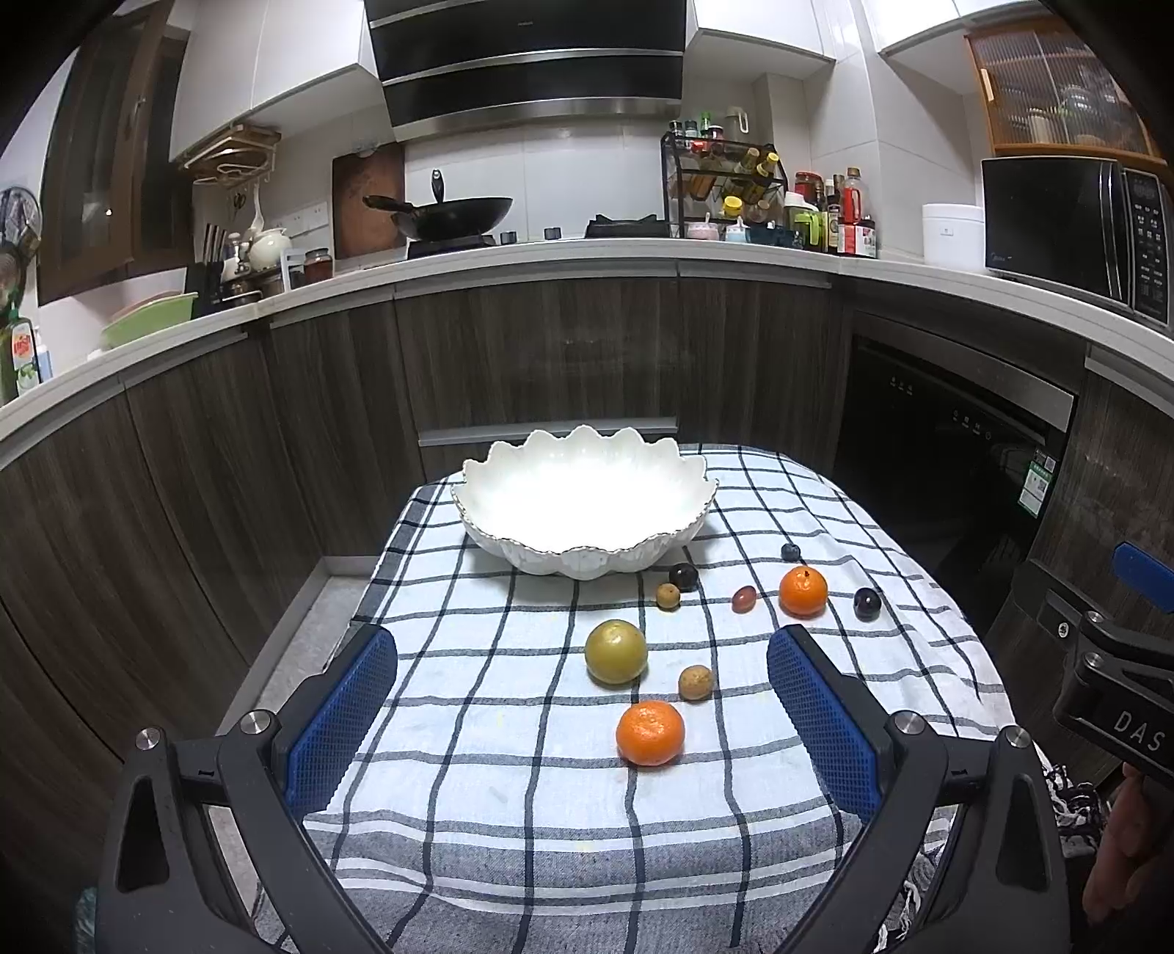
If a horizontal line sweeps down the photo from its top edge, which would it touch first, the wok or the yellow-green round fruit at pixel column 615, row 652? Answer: The wok
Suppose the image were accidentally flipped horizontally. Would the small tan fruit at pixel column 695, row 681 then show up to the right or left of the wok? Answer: Left
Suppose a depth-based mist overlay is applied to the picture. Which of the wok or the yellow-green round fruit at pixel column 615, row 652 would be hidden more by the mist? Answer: The wok
